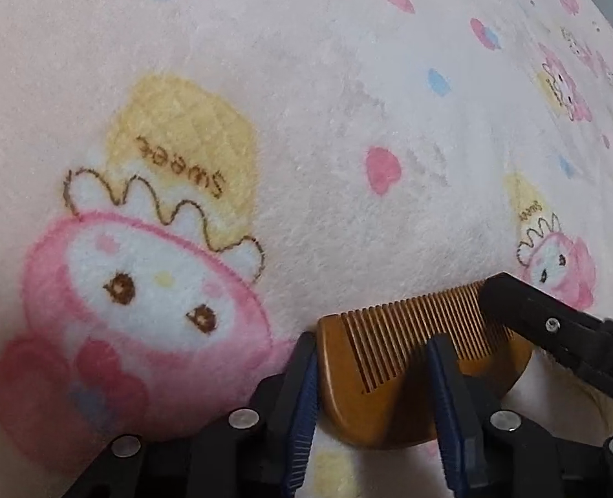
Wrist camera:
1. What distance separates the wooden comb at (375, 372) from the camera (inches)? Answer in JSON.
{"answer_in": 4.2}
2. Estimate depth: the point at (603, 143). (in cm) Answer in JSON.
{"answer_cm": 30.1}
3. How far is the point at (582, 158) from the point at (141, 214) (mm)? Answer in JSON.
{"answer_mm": 313}
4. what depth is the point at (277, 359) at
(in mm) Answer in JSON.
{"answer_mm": 94}
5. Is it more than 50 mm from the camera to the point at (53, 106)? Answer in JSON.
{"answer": true}
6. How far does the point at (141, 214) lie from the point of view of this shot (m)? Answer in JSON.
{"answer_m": 0.086}
